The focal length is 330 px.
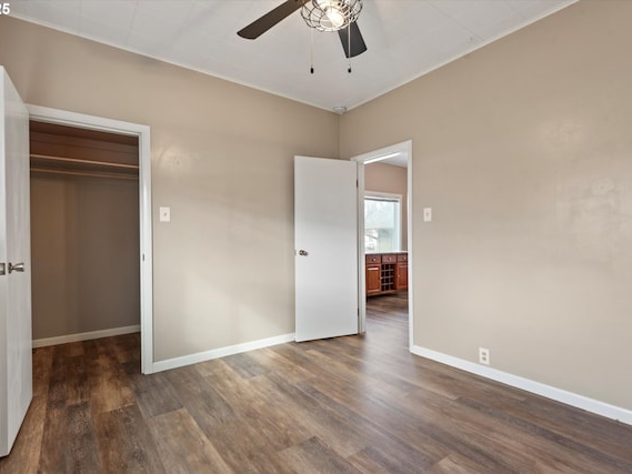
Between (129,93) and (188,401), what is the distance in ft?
8.15

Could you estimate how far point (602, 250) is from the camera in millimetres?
2104

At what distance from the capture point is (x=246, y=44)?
2665 millimetres

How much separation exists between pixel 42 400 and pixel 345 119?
3.91 metres

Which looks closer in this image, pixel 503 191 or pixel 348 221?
pixel 503 191

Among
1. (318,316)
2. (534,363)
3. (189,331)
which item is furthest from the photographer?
(318,316)

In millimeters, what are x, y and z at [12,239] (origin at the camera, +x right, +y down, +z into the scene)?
(-1682, 13, 1804)

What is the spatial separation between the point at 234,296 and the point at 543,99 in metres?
3.05

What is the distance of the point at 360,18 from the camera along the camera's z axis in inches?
92.4

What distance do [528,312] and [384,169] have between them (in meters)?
4.78

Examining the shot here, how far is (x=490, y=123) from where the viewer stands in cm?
265

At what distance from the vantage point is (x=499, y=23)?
95.7 inches

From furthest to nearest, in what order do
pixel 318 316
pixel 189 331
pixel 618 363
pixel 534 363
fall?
1. pixel 318 316
2. pixel 189 331
3. pixel 534 363
4. pixel 618 363

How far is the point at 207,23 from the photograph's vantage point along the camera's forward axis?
94.8 inches

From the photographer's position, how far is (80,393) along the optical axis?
2.40m

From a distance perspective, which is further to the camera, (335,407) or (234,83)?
(234,83)

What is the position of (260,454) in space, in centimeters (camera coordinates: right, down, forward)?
(-30, 115, 173)

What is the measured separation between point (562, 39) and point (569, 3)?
0.70ft

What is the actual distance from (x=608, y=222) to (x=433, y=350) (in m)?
1.70

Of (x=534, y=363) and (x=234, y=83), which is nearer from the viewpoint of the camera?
(x=534, y=363)

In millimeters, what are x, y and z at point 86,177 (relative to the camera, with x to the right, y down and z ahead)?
(-2610, -679, 3697)

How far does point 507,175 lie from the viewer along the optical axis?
2.55m

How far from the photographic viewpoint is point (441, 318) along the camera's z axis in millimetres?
3022
